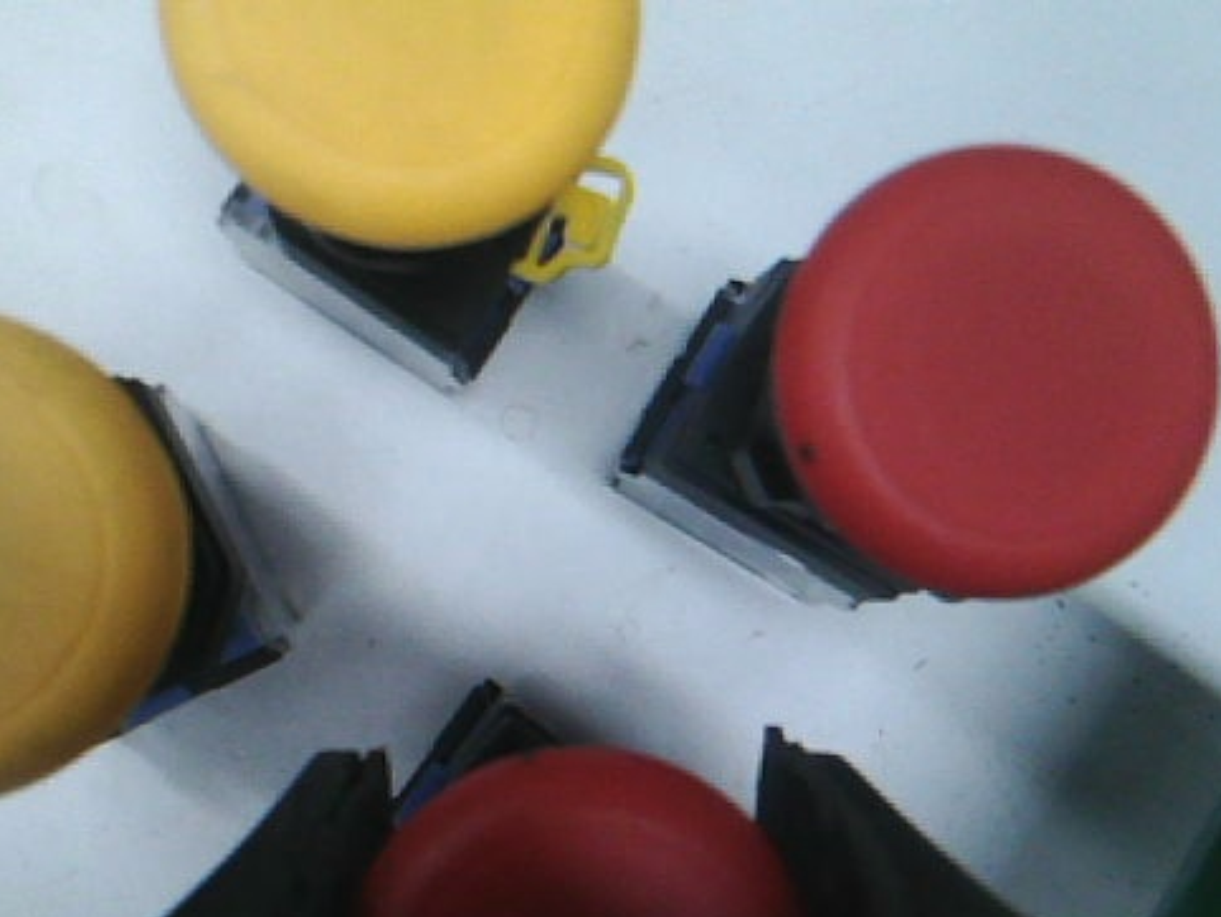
Do you know how wide the red button seen at (996,348) is (cm)? 3.8
